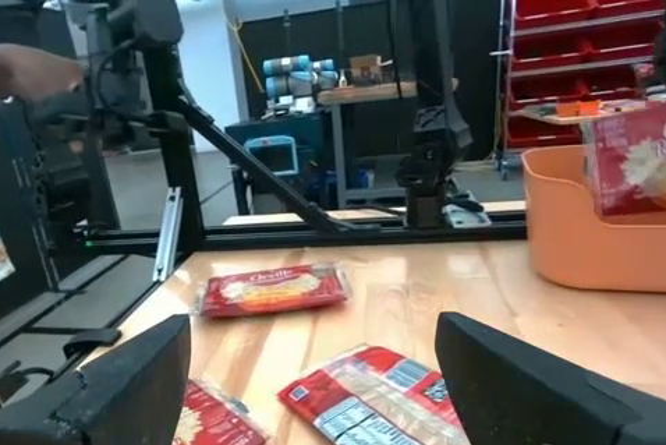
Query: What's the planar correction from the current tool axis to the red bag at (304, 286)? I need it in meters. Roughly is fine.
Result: 0.03 to the right, 0.16 down
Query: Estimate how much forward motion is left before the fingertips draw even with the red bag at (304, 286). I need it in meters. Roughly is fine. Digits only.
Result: 0.37
